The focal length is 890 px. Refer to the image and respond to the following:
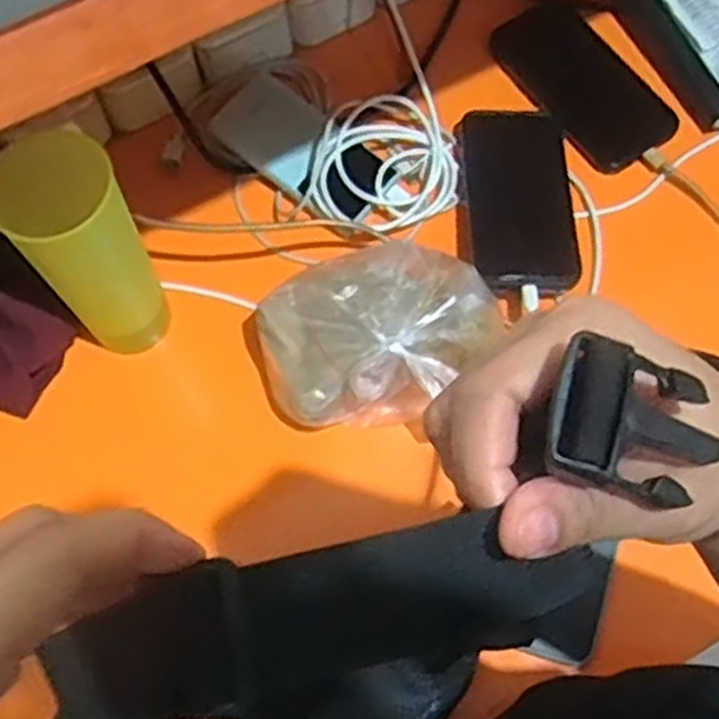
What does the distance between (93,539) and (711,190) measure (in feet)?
2.045

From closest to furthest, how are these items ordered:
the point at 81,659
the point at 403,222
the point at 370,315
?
1. the point at 81,659
2. the point at 370,315
3. the point at 403,222

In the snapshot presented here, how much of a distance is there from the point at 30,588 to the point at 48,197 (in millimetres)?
381

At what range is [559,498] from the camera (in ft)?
0.706

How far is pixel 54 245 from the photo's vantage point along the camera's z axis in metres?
0.528

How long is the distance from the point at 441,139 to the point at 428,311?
0.197 meters

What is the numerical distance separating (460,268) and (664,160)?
0.230m

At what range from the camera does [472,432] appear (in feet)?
0.735

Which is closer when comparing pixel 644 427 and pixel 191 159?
pixel 644 427

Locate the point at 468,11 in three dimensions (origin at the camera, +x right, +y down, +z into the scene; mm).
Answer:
(95, -299, 797)

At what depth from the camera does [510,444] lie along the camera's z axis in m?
0.226

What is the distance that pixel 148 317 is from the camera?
64.9 cm

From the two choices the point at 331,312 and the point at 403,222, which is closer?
the point at 331,312

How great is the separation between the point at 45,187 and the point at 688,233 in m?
0.462

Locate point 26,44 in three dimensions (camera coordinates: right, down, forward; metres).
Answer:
(-0.127, -0.119, 0.356)

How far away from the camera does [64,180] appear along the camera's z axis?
527mm

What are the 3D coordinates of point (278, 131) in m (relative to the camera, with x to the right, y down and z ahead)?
(-0.062, -0.176, 0.712)

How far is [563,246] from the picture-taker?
661 mm

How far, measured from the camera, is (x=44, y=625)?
18.5cm

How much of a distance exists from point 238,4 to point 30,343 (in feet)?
1.074

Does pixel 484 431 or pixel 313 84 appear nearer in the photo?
pixel 484 431

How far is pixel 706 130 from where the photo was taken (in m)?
0.725

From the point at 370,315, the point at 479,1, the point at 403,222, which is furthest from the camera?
the point at 479,1
